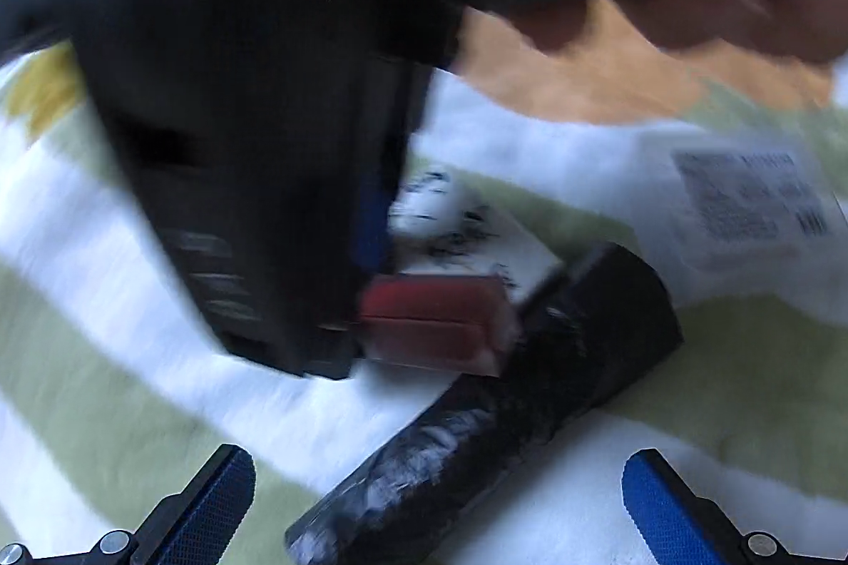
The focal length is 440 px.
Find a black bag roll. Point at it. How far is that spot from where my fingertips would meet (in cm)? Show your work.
Where the fingertips would meet: at (439, 442), depth ~ 13.1 cm
Black bag roll: at (600, 332), depth ~ 12.1 cm
Forward = object depth - fingertip depth = 12.1 - 13.1 = -1.0 cm
Right of the fingertips ~ 4.7 cm
Down from the fingertips ~ -3.3 cm
Straight-line distance = sqrt(forward**2 + right**2 + down**2) = sqrt((-1.0)**2 + 4.7**2 + (-3.3)**2) = 5.8 cm
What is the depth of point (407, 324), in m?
0.110
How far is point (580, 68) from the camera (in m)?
0.177
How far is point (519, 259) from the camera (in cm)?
13.3
